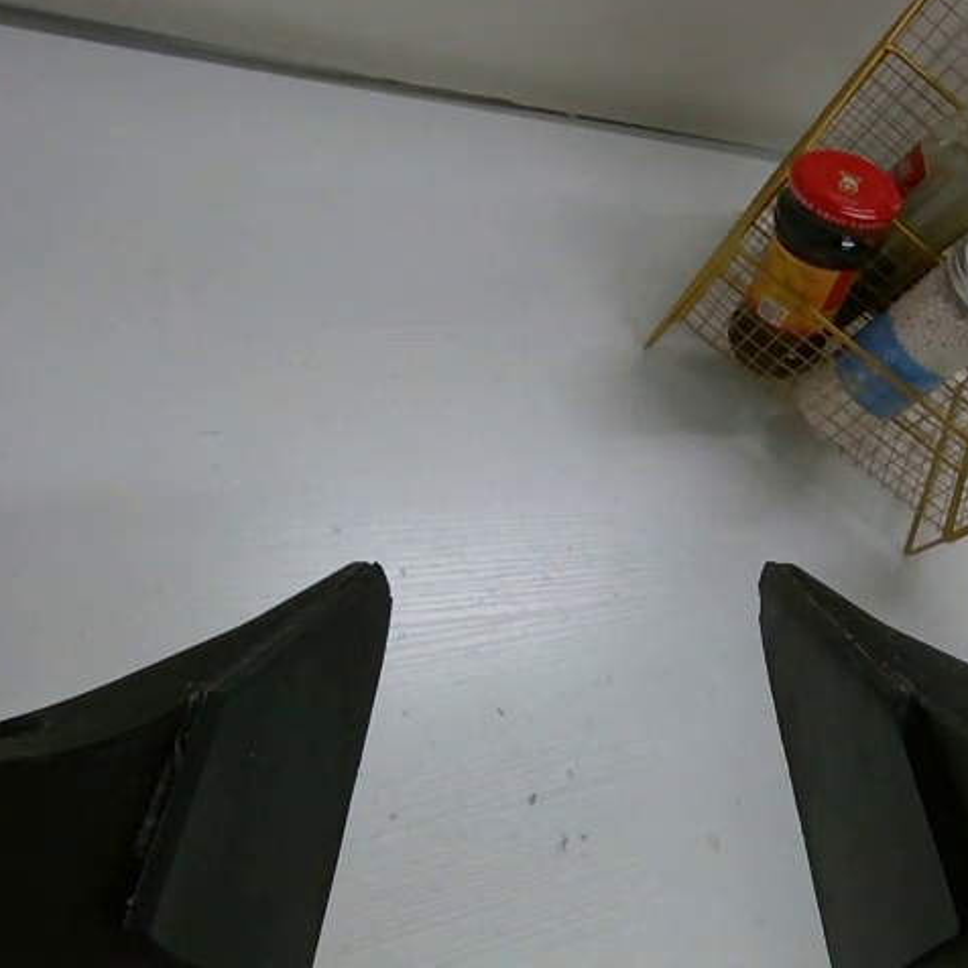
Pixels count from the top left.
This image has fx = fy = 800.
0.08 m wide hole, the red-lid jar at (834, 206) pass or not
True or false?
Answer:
true
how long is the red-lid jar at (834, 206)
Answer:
approximately 0.144 m
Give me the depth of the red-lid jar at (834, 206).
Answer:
approximately 0.434 m
